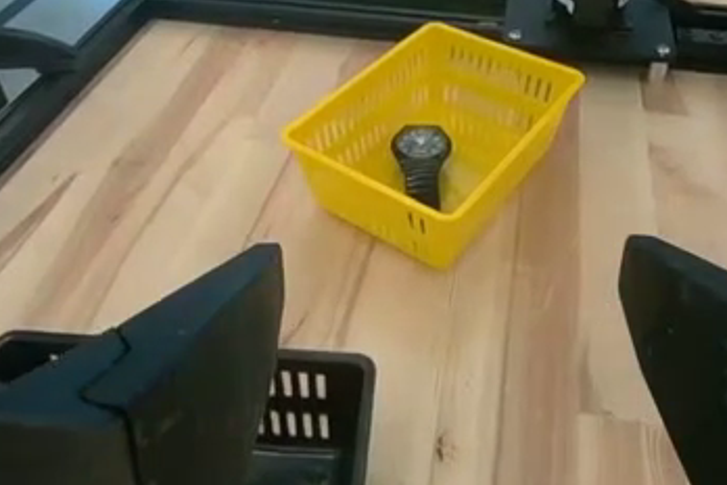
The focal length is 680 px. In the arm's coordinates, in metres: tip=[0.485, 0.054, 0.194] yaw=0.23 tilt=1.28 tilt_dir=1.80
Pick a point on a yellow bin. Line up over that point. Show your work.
Yellow bin: at (452, 80)
Spot straight below the gripper: below the image
Offset right in the image ≈ 0.023 m
Offset up in the image ≈ 0.322 m
Image right, in the arm's axes = (cos(yaw), sin(yaw)) = (cos(0.23), sin(0.23)) = (0.974, 0.228)
Image up, in the arm's axes = (-sin(yaw), cos(yaw)) = (-0.228, 0.974)
Move = offset right × image right + offset up × image up = 0.023 × (0.974, 0.228) + 0.322 × (-0.228, 0.974) = (-0.051, 0.319) m
Goal = tip + move = (0.485, 0.054) + (-0.051, 0.319) = (0.434, 0.373) m
Length of the move = √((-0.051)² + 0.319²) = 0.323 m
Lined up before the move (within 0.02 m)? 0.323 ≥ 0.02, so no
